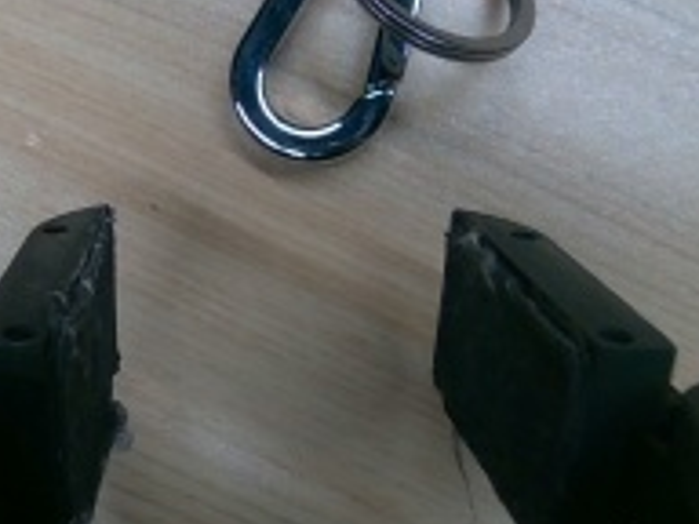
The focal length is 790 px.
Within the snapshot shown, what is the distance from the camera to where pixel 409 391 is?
120 mm

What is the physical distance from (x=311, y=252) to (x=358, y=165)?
0.048 ft

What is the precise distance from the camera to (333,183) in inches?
4.62

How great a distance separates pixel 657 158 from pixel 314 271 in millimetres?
52

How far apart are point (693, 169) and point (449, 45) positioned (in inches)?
1.62

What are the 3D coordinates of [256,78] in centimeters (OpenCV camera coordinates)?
(-1.3, -2.6, 11.2)

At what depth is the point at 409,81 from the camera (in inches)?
4.66

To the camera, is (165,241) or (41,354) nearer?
(41,354)

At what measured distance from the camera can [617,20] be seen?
0.401ft

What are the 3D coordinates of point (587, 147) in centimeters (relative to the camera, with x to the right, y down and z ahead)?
(3.4, -1.7, 12.2)

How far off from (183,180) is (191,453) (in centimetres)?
4.0

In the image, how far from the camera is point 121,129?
113 mm

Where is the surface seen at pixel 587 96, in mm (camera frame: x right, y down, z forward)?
(34, -24, 122)

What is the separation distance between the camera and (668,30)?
123mm

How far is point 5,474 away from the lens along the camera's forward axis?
0.068 meters

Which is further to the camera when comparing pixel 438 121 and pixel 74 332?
pixel 438 121

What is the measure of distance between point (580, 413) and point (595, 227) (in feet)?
0.177

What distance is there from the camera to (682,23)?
12.4cm

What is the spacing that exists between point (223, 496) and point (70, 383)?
0.051 meters

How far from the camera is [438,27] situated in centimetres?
11.9

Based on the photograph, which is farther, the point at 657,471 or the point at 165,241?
the point at 165,241
